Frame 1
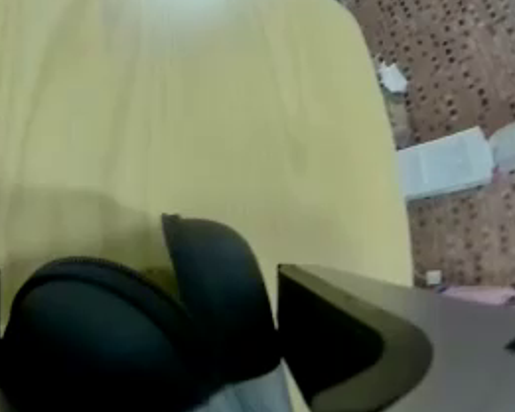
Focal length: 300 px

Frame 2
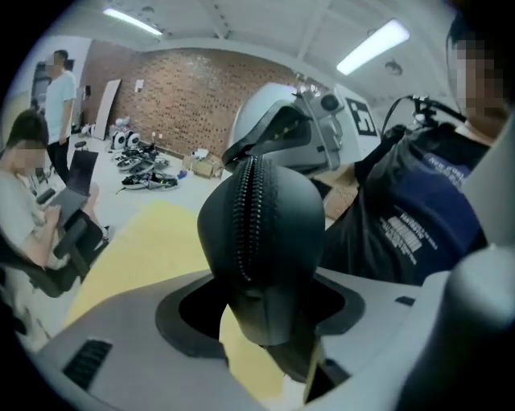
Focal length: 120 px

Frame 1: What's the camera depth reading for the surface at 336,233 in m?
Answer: approximately 0.28 metres
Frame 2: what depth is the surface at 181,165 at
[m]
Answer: approximately 2.23 metres
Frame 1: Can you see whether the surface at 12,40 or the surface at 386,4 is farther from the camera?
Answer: the surface at 386,4
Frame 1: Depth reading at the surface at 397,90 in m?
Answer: approximately 2.30 metres
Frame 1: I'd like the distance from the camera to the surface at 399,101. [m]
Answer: approximately 2.35 metres
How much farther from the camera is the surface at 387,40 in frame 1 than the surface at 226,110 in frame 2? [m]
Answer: 0.54 metres
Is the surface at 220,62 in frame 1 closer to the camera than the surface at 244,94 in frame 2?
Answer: yes
